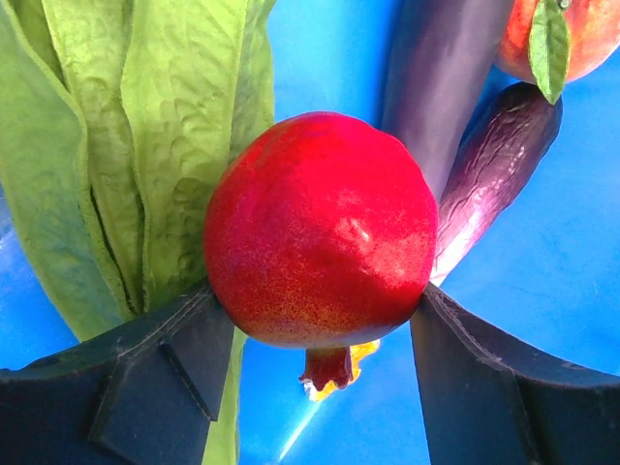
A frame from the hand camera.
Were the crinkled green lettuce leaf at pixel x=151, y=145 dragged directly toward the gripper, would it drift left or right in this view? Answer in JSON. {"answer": "right"}
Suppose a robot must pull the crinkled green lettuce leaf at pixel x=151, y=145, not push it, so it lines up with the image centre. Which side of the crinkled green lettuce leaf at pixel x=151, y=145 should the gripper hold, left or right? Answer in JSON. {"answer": "right"}
